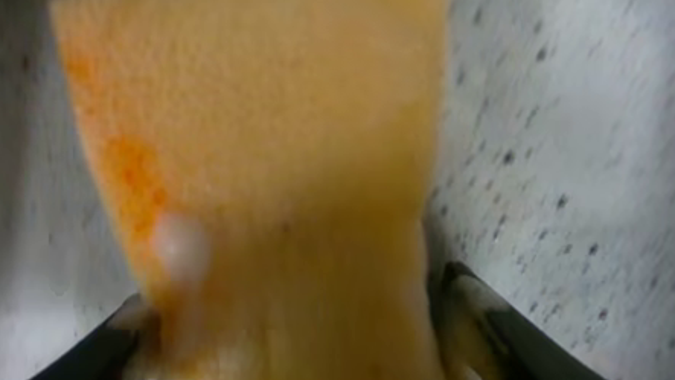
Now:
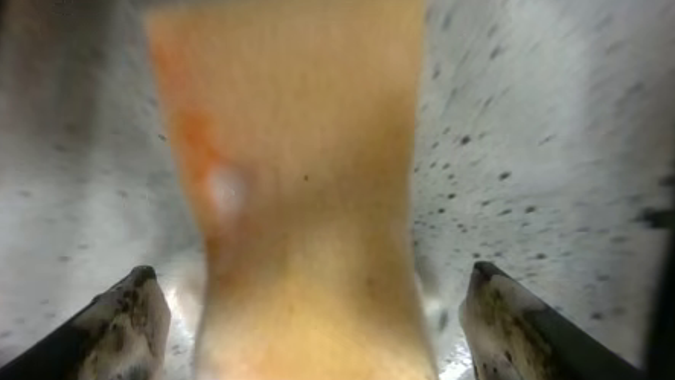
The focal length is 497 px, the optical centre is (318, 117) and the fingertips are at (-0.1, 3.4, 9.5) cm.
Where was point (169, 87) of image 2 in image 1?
[93, 106]
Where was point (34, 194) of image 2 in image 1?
out of view
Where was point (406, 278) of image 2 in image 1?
[421, 357]
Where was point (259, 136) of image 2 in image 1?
[222, 170]
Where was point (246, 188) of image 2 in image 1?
[208, 243]
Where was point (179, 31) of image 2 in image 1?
[102, 24]
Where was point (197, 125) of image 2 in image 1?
[135, 159]
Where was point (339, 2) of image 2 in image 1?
out of view
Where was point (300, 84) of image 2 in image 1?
[275, 95]
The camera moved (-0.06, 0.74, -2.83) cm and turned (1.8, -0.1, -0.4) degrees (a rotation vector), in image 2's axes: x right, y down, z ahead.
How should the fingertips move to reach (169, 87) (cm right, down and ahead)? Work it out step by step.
Same point in image 1: (93, 106)
Lens distortion: small
With the camera's turn undone = (93, 106) rotated by (-1.8, 0.1, 0.4) degrees = (94, 120)
Disparity in x = 94 - 169 = -75 px
Pixels from centre = 94 - 318 = -224 px
Depth = (focal length * move right - pixels from centre * move ahead) / disparity = (497 * (-0.06) - (-224) * (-2.83)) / (-75) = (-29.82 - 633.92) / (-75) = -663.74 / (-75) = 8.8 cm
Right of the camera = (x - centre x) * depth / focal length = (169 - 318) * 8.8 / 497 = -2.6 cm
Down from the camera = (y - centre y) * depth / focal length = (87 - 117) * 8.8 / 497 = -0.5 cm
Offset = (right, down, depth) - fingertips = (-2.6, -0.5, 8.8) - (-0.1, 3.4, 9.5) = (-2.5, -3.9, -0.7) cm
If I closed now, would that point be between the fingertips? no
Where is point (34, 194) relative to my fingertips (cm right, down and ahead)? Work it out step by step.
Same point in image 1: out of view, so can't triangulate
Estimated depth: about 12.2 cm
Right of the camera = (x - centre x) * depth / focal length = (34 - 318) * 12.2 / 497 = -7.0 cm
Down from the camera = (y - centre y) * depth / focal length = (194 - 117) * 12.2 / 497 = 1.9 cm
Offset = (right, down, depth) - fingertips = (-7.0, 1.9, 12.2) - (-0.1, 3.4, 9.5) = (-6.9, -1.5, 2.7) cm
If I closed now, would that point be between the fingertips? no
